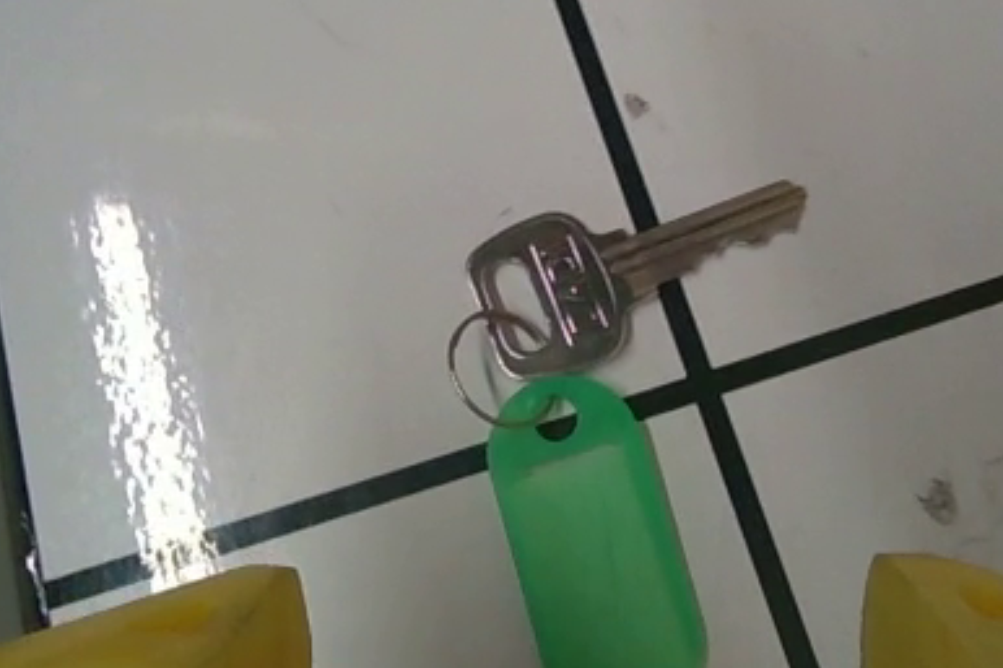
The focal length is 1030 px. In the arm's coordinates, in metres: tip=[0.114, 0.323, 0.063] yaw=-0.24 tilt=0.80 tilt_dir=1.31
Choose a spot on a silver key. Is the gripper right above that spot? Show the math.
Silver key: pixel (588, 276)
Going straight down, the gripper lands at: (576, 611)
Gap right in the image ≈ 0.003 m
Gap up in the image ≈ 0.048 m
Image right, in the arm's axes = (cos(yaw), sin(yaw)) = (cos(-0.24), sin(-0.24)) = (0.971, -0.238)
Image up, in the arm's axes = (-sin(yaw), cos(yaw)) = (0.238, 0.971)
Move = gap right · image right + gap up · image up = 0.003 · (0.971, -0.238) + 0.048 · (0.238, 0.971) = (0.014, 0.046) m
New position = tip + move = (0.114, 0.323) + (0.014, 0.046) = (0.128, 0.369) m
Length of the move = √(0.014² + 0.046²) = 0.048 m
Lined up (within 0.02 m)? 0.048 ≥ 0.02, so no
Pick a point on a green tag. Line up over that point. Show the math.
Green tag: pixel (580, 497)
Going straight down, the gripper lands at: (576, 611)
Gap right in the image ≈ 0.001 m
Gap up in the image ≈ 0.016 m
Image right, in the arm's axes = (cos(yaw), sin(yaw)) = (cos(-0.24), sin(-0.24)) = (0.971, -0.238)
Image up, in the arm's axes = (-sin(yaw), cos(yaw)) = (0.238, 0.971)
Move = gap right · image right + gap up · image up = 0.001 · (0.971, -0.238) + 0.016 · (0.238, 0.971) = (0.005, 0.015) m
New position = tip + move = (0.114, 0.323) + (0.005, 0.015) = (0.119, 0.338) m
Length of the move = √(0.005² + 0.015²) = 0.016 m
Lined up before the move (within 0.02 m)? 0.016 < 0.02, so yes
